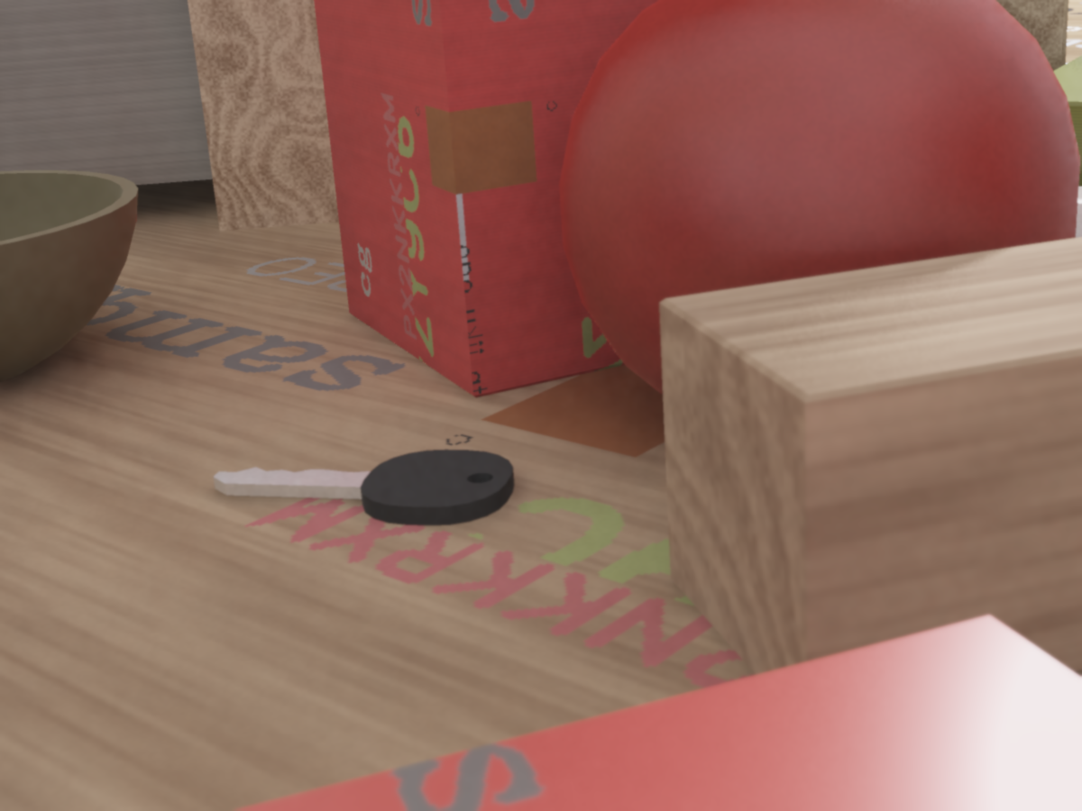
How far is the key at <396, 486> from pixel <796, 630>? Use inches. 3.3 inches.
If you stretched a string from pixel <96, 325> straight to pixel <60, 19>, how long would it be? Use inches. 4.9 inches.
Need the farther of pixel <979, 309> and pixel <60, 19> from the camera. Pixel <60, 19>.
